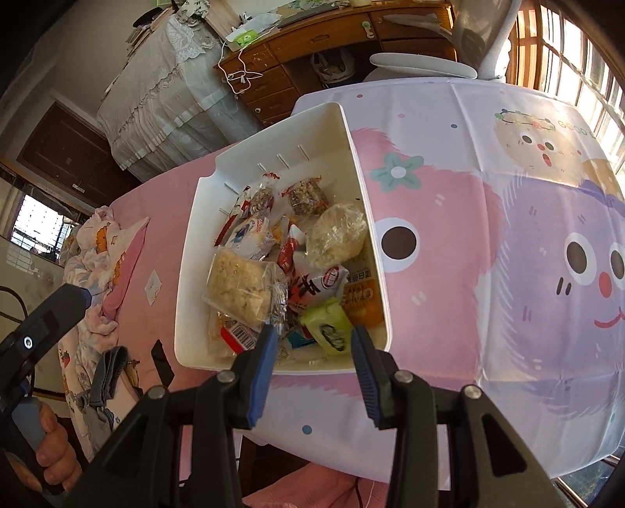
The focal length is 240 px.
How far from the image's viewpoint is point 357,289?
239 mm

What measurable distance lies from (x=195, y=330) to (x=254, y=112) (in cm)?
140.2

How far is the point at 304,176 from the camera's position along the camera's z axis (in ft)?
1.16

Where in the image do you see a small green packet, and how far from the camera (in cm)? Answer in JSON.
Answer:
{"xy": [330, 330], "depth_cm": 22.5}

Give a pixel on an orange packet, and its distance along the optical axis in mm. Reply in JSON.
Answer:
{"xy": [363, 308], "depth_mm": 232}

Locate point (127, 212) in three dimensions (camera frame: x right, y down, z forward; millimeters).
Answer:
(-1129, -342, 1094)

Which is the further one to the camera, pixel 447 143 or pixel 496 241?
pixel 447 143

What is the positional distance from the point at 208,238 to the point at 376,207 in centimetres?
24.7

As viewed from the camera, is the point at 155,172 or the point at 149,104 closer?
the point at 149,104

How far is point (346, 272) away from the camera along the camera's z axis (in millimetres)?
207

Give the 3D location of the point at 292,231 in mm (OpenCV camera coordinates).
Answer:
(-22, -38, 238)

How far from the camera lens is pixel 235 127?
125.3 cm

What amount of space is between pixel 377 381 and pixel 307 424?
21.5cm

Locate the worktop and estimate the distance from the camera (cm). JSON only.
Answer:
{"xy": [488, 234], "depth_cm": 21.7}

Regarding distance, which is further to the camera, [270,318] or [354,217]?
[270,318]

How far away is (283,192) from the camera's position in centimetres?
31.6

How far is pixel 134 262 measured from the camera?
0.82 m

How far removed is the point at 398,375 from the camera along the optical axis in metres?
0.08

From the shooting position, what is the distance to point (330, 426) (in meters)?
0.23
